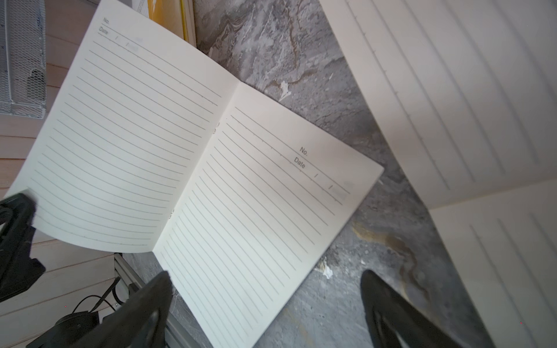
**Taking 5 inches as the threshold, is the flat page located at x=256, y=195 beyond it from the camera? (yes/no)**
Yes

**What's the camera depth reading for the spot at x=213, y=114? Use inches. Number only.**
7.5

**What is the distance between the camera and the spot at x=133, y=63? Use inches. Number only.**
6.4

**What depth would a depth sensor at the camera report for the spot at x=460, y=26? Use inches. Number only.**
3.3

